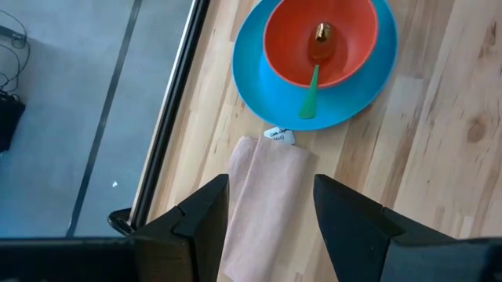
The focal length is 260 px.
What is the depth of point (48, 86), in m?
2.172
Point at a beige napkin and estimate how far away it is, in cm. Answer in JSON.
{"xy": [267, 163], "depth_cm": 41.5}
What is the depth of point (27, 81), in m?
2.287
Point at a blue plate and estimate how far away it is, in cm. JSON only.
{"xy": [272, 98], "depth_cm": 42.8}
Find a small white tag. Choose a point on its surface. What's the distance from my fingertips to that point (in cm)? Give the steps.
Where the fingertips would meet: at (276, 187), depth ≈ 11.0 cm
Small white tag: at (281, 134), depth ≈ 42.0 cm
Forward = object depth - fingertip depth = 42.0 - 11.0 = 31.0 cm
Right of the fingertips ≈ 3.6 cm
Down from the fingertips ≈ -3.4 cm
Straight-line distance = √(forward² + right² + down²) = √(31.0² + 3.6² + (-3.4)²) = 31.4 cm
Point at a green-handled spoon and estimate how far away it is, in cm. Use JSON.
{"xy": [321, 42], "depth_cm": 38.7}
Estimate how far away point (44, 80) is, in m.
2.199
